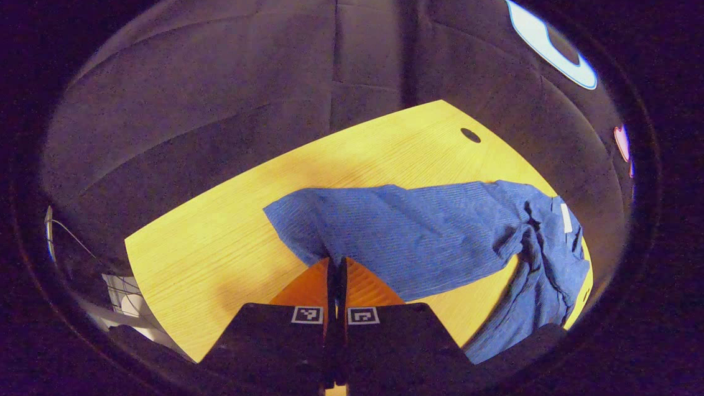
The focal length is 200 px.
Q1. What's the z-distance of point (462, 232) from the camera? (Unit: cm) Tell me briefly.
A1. The camera is separated from point (462, 232) by 19.0 cm.

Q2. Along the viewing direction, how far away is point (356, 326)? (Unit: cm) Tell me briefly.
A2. The z-distance from the camera to point (356, 326) is 6.2 cm.

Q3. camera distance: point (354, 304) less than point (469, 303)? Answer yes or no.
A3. Yes

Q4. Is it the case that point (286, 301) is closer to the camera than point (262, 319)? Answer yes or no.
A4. No

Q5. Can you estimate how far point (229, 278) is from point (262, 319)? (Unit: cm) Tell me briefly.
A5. The actual distance between point (262, 319) and point (229, 278) is close to 10.9 cm.

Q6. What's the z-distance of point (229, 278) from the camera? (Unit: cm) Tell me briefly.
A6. From where the picture was taken, point (229, 278) is about 13.8 cm away.

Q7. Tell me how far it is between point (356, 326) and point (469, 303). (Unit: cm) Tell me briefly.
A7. Measured in 3D, the distance from point (356, 326) to point (469, 303) is 16.5 cm.

